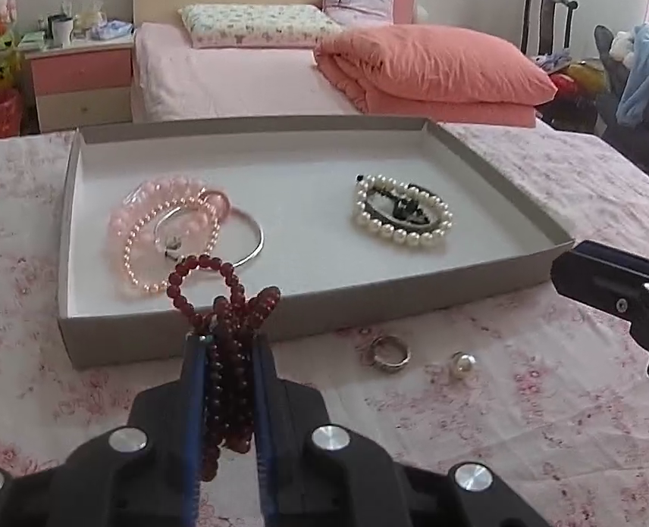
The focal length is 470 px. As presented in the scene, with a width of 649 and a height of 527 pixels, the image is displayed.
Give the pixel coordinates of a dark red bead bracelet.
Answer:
[223,304]

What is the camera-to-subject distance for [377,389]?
0.741ft

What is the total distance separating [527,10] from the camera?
220.9 centimetres

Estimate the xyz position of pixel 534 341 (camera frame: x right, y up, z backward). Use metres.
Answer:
(0.134, -0.049, -0.270)

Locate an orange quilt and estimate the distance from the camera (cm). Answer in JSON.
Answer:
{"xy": [435, 76], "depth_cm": 124.1}

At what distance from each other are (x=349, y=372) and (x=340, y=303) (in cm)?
3.6

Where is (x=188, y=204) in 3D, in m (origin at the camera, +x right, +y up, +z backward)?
(-0.084, 0.037, -0.279)

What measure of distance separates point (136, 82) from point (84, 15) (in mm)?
526

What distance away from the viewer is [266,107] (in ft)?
4.171

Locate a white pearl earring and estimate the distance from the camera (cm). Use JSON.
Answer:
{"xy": [462, 366], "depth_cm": 23.7}

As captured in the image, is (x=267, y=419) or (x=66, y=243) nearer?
(x=267, y=419)

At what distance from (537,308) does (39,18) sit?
2305 millimetres

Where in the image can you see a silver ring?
[386, 353]

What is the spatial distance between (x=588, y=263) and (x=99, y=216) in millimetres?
286

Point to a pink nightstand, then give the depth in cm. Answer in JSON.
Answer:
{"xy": [79, 76], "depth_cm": 162.9}

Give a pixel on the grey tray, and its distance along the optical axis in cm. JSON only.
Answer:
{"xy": [306, 326], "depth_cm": 23.5}

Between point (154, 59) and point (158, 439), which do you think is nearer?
point (158, 439)

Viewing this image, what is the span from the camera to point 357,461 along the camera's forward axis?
0.243 feet

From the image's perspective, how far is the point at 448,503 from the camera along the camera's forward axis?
6.9cm

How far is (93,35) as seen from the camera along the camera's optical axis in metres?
1.632

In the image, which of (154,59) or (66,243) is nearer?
(66,243)

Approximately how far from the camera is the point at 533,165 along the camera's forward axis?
0.489 meters

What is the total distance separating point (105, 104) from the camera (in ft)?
5.750
